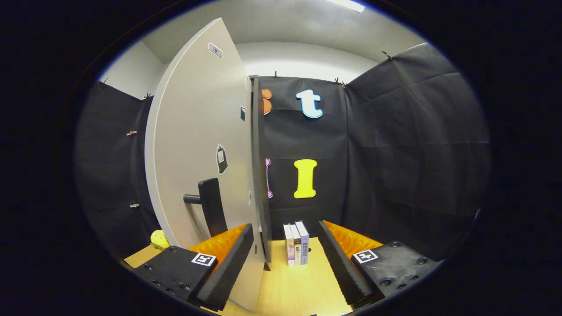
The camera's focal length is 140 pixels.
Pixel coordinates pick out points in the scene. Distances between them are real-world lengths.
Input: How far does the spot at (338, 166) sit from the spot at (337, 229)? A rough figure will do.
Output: 89 cm
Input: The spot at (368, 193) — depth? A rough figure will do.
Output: Close to 78 cm.
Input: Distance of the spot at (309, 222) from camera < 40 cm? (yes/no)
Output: No.
